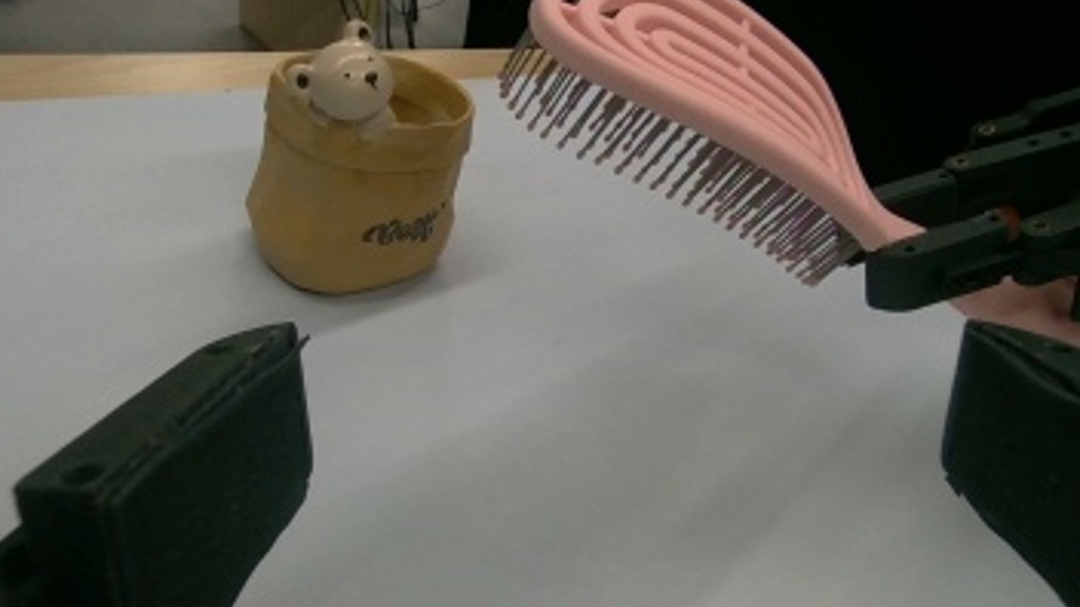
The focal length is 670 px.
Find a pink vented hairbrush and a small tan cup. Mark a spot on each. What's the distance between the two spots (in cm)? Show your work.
Pink vented hairbrush: at (704, 108), depth ≈ 15.8 cm
Small tan cup: at (354, 173), depth ≈ 24.0 cm
Offset across the image ≈ 10.8 cm
Depth offset = 24.0 - 15.8 = 8.2 cm
Total distance = sqrt(offset across the image^2 + depth offset^2) = sqrt(10.8^2 + 8.2^2) = 13.6 cm
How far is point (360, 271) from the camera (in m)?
0.265
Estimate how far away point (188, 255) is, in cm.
26.8
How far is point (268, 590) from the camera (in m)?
0.178
